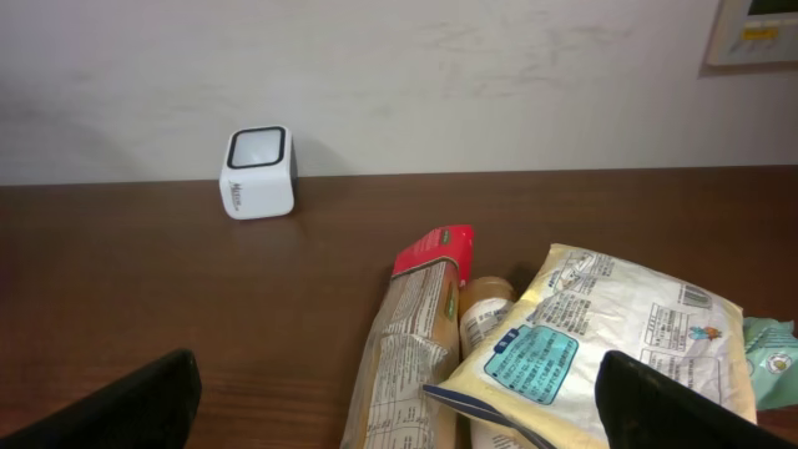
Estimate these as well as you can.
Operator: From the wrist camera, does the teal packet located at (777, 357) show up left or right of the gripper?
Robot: Right.
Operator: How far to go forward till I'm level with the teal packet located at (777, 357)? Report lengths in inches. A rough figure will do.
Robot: About 4 in.
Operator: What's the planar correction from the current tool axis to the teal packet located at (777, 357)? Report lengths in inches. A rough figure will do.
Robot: Right: 9 in, down: 4 in.
